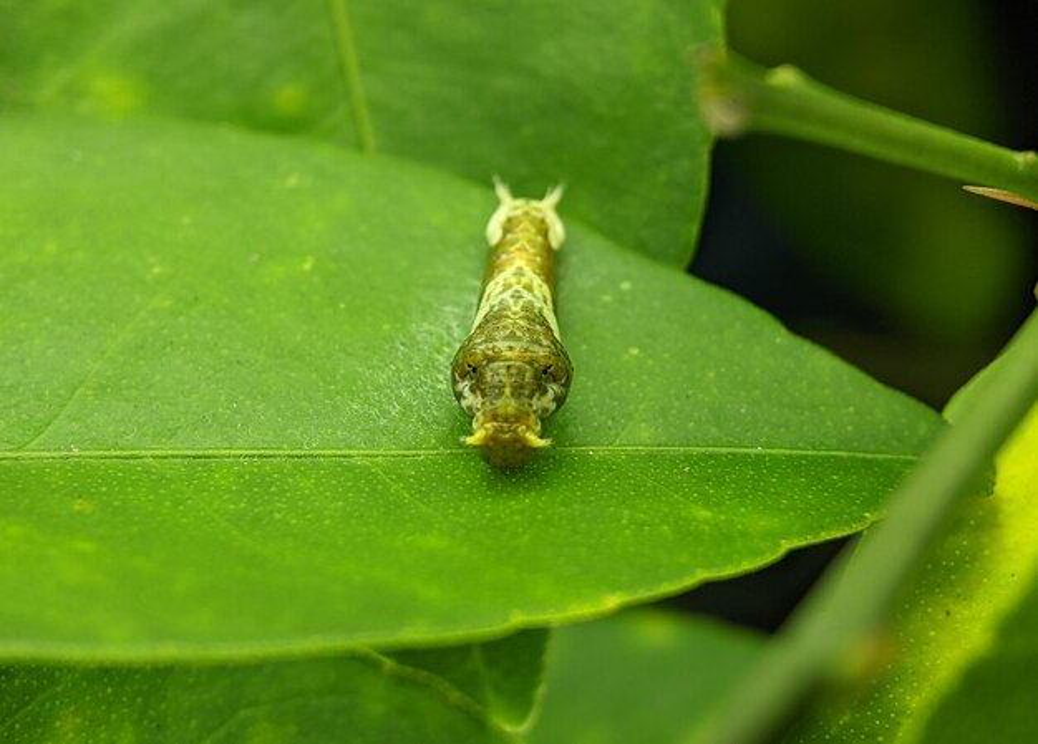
Question: If I'm looking through this camera, how far away is the caterpillar body segment located at (x=514, y=333)?
1) 0.508 meters 2) 0.266 meters 3) 0.140 meters
Answer: 3

